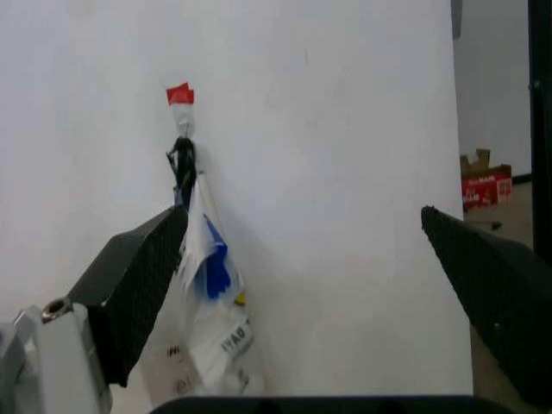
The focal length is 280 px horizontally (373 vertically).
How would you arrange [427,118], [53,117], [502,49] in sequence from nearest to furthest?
[427,118]
[53,117]
[502,49]

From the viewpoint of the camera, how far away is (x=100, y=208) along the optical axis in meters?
0.640

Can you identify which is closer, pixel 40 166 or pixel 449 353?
pixel 449 353

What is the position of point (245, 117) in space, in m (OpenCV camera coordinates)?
(-0.052, -0.136, 0.549)

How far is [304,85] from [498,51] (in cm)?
233.8

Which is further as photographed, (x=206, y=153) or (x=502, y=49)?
(x=502, y=49)

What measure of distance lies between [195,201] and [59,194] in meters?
0.375

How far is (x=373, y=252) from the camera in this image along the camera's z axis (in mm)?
538

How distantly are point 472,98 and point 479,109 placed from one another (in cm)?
9.0

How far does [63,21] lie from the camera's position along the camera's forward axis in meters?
0.594

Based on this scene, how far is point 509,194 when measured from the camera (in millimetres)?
2061

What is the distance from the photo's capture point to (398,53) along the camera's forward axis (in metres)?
0.483

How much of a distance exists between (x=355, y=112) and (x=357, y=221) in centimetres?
15.2

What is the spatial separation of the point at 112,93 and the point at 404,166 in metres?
0.604

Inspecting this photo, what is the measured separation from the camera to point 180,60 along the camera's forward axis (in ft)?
1.830

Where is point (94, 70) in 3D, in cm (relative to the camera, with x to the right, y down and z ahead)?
(-38.2, -22.6, 59.6)

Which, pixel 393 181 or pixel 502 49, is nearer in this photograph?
pixel 393 181

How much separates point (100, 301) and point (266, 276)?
52.5cm

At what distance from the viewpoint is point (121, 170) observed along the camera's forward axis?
24.30 inches

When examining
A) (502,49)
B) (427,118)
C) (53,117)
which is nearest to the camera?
(427,118)

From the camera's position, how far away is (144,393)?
685 mm

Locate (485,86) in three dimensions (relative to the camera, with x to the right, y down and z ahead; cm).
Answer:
(163.8, -71.2, 211.4)

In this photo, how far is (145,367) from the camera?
55.6cm
